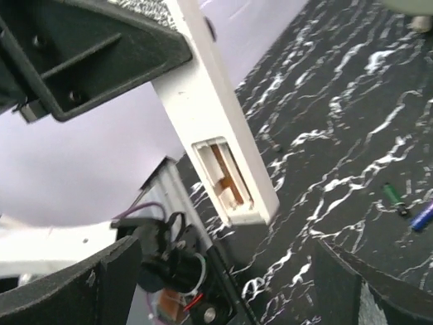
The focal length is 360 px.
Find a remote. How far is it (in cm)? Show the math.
Position in the image: (210, 108)
Edge pixels: (174, 128), (238, 103)
Span in the image = √((238 - 174)² + (128 - 103)²) = 69 px
True span ≈ 3.8 cm
Distance = focal length × true span / span in the image = 360 × 3.8 / 69 = 19.8 cm
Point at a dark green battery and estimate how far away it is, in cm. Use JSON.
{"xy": [393, 195], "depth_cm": 38.9}
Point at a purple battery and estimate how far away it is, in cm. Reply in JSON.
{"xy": [429, 211], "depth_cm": 35.3}
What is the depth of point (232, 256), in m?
0.523
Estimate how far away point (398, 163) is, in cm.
40.8
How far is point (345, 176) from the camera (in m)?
0.449
